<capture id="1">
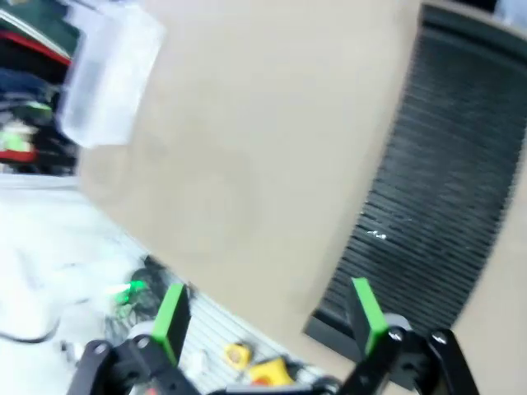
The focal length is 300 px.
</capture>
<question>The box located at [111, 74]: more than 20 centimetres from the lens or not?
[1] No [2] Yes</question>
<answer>[2]</answer>
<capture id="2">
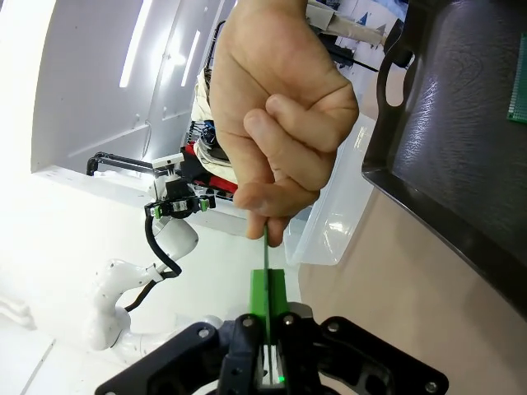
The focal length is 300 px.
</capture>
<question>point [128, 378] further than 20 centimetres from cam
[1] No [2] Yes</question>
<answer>[1]</answer>
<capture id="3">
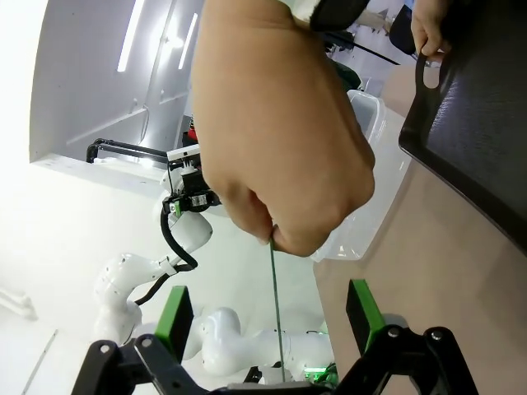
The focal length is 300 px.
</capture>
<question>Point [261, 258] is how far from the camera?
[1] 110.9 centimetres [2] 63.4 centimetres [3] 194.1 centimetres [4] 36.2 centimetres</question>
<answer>[3]</answer>
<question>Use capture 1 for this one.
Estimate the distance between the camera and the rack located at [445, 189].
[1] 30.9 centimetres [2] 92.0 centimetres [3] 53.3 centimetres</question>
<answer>[1]</answer>
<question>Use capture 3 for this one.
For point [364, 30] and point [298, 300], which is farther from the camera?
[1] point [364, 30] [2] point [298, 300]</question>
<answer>[1]</answer>
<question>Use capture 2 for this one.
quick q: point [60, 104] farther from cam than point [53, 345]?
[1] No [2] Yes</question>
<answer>[1]</answer>
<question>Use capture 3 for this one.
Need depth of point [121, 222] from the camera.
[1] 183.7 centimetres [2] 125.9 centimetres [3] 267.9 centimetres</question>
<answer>[1]</answer>
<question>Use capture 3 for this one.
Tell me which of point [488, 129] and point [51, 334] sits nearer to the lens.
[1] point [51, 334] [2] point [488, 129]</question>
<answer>[2]</answer>
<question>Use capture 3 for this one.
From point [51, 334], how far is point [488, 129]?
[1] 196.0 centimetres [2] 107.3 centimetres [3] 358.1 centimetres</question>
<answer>[3]</answer>
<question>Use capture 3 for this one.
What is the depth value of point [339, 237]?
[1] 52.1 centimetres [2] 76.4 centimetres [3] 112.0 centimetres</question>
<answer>[1]</answer>
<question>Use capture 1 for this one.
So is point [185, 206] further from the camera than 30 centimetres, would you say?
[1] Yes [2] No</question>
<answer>[1]</answer>
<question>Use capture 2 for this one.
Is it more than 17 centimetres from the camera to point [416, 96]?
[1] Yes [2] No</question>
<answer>[1]</answer>
